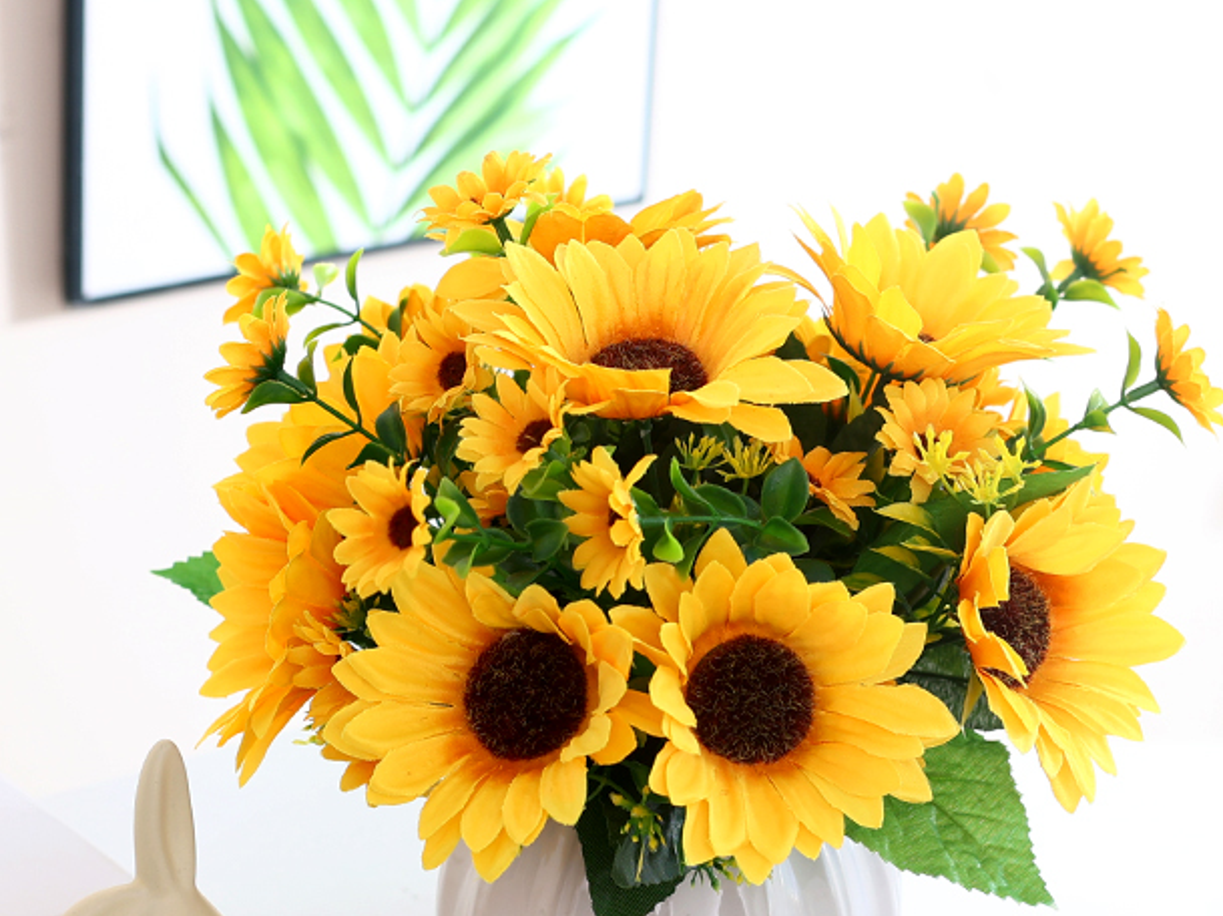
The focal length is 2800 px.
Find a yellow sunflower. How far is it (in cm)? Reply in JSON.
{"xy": [655, 334], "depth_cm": 75.3}
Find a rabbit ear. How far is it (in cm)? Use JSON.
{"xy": [165, 824], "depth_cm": 76.7}
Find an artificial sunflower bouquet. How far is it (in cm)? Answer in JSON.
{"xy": [685, 531], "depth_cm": 74.7}
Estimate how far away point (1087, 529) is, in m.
0.741
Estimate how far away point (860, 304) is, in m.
0.763
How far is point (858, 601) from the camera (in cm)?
72.1
